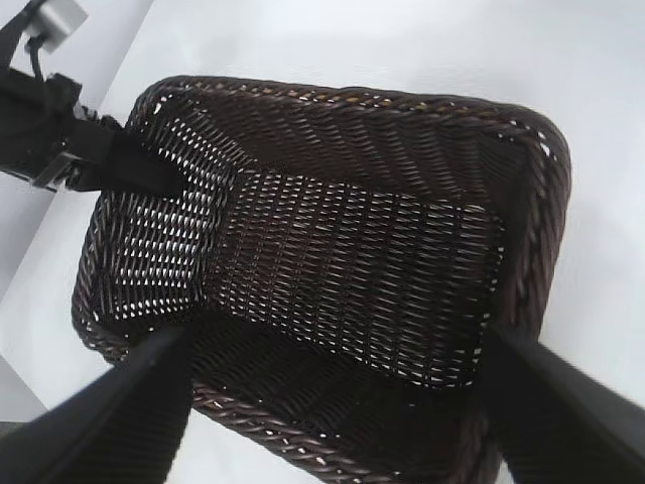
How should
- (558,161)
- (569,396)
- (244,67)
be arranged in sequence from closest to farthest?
(569,396) → (558,161) → (244,67)

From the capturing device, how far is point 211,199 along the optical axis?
459 millimetres

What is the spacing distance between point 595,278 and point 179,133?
12.60 inches

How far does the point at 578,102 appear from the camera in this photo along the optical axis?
0.38m

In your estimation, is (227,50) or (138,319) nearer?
(138,319)

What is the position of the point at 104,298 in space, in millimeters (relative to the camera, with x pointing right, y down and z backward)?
(-162, 50, -379)

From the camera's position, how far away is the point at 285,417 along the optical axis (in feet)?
0.93

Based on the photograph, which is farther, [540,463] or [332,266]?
[332,266]

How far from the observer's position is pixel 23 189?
0.69m

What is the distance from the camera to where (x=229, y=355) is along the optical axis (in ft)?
1.16

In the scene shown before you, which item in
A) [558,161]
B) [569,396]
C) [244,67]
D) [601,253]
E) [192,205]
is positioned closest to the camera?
[569,396]

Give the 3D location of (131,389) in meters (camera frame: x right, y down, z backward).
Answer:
(-0.034, 0.028, -0.090)

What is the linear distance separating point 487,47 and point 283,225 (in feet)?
0.76

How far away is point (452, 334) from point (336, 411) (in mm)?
102

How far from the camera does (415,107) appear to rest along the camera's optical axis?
11.51 inches

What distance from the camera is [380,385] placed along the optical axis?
1.123ft

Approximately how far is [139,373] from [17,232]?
0.71 m

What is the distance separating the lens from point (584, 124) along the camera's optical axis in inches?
14.75

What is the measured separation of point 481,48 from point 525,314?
11.71 inches

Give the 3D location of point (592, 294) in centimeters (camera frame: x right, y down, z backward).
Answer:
(16.7, 4.0, -32.7)

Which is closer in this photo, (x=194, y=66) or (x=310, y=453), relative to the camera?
(x=310, y=453)

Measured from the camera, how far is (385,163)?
36.6 cm

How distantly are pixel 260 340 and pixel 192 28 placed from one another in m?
0.48
